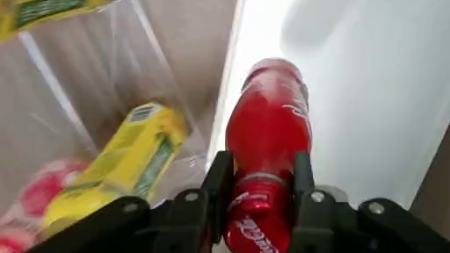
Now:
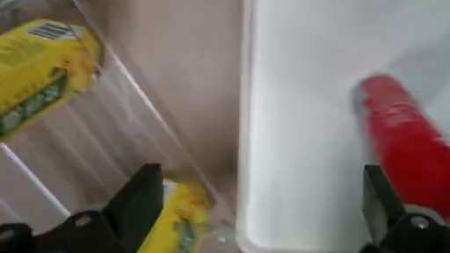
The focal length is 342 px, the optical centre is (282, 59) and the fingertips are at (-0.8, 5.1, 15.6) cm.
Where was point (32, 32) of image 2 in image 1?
out of view
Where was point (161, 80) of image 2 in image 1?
[163, 14]
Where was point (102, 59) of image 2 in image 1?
out of view
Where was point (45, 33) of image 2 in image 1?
out of view
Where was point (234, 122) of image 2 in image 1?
[219, 62]
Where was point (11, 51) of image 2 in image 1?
out of view
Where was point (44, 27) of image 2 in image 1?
out of view
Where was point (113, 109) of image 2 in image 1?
[119, 33]
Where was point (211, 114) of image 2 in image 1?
[201, 52]
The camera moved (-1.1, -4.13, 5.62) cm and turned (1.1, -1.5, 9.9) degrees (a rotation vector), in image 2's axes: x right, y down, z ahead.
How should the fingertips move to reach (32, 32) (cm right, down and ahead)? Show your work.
In image 1: out of view, so can't triangulate
Depth: about 26.8 cm
Right of the camera: about -19.9 cm
Down from the camera: about -2.2 cm
From the fingertips = (right, down, depth) - fingertips = (-19.9, -2.2, 26.8) - (-0.8, 5.1, 15.6) = (-19.1, -7.3, 11.2) cm
Is that point where the fingertips would close? no
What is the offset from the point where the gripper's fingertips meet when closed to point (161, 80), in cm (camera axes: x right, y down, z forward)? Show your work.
In image 1: (163, 14)
Lens distortion: small
With the camera's turn undone = (163, 14) rotated by (-1.1, 1.5, -9.9) degrees = (168, 41)
Disparity in y = 41 - 80 = -39 px
Pixels from centre = 41 - 59 = -18 px
Depth = (focal length * move down - pixels from centre * move ahead) / disparity = (342 * (-4.13) - (-18) * 5.62) / (-39) = (-1412.46 - (-101.16)) / (-39) = -1311.3 / (-39) = 33.6 cm
Right of the camera = (x - centre x) * depth / focal length = (161 - 282) * 33.6 / 342 = -11.9 cm
Down from the camera = (y - centre y) * depth / focal length = (80 - 59) * 33.6 / 342 = 2.1 cm
From the fingertips = (right, down, depth) - fingertips = (-11.9, 2.1, 33.6) - (-0.8, 5.1, 15.6) = (-11.1, -3.0, 18.0) cm
Is that point where the fingertips would close? no
